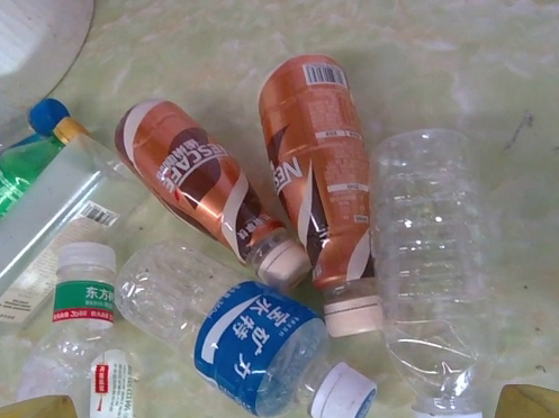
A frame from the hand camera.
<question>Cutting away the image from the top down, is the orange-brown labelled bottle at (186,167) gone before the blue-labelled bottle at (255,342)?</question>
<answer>yes</answer>
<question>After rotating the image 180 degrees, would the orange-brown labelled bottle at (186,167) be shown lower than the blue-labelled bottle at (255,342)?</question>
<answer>yes</answer>
